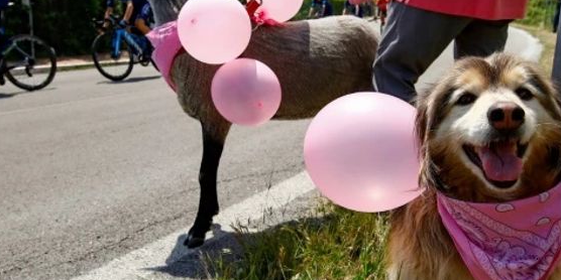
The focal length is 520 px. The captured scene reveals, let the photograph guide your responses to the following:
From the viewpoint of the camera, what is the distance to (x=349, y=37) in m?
3.36

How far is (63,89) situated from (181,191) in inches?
290

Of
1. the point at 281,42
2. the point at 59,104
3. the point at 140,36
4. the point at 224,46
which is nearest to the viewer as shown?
the point at 224,46

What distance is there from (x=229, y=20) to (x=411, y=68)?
0.94 m

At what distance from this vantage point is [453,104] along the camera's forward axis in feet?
6.16

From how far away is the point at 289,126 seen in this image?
626 centimetres

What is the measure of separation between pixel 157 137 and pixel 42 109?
9.94ft

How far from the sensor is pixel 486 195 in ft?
6.29

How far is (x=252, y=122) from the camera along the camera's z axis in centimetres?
281

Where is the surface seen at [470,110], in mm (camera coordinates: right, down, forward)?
(644, -101, 1782)

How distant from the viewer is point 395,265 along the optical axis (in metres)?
2.09

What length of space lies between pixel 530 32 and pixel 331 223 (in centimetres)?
2656

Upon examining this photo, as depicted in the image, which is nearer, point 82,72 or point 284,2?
point 284,2

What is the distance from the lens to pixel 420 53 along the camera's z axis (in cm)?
248

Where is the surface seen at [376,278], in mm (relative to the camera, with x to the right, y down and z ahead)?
(404, 583, 2207)

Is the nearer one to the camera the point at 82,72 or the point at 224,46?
the point at 224,46

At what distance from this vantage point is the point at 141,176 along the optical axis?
14.4ft

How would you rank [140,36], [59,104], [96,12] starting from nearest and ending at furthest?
[59,104] → [140,36] → [96,12]

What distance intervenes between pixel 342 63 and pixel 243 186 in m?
1.34

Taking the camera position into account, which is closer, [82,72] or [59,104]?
[59,104]

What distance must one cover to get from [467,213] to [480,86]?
44 cm

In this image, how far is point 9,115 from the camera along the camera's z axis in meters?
7.36

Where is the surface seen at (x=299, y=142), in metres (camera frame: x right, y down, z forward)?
(0.19, 0.03, 5.48)
